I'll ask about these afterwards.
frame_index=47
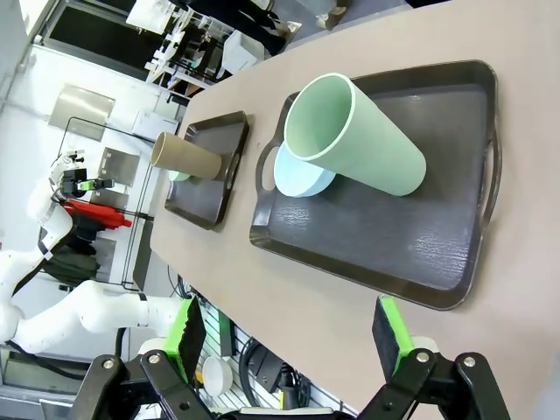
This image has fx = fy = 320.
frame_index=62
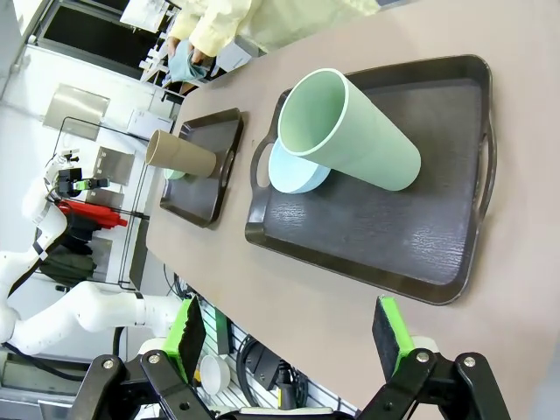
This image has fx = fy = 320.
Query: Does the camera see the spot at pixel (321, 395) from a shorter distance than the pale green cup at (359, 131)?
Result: No.
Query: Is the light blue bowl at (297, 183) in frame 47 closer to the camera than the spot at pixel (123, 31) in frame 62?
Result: Yes.
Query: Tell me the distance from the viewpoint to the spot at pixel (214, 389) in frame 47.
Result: 77 centimeters.
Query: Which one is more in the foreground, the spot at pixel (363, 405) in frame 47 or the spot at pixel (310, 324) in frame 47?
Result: The spot at pixel (363, 405) in frame 47.
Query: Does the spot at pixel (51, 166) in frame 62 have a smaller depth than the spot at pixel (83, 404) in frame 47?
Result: No.
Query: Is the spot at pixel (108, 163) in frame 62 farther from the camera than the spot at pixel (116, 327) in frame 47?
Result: Yes.
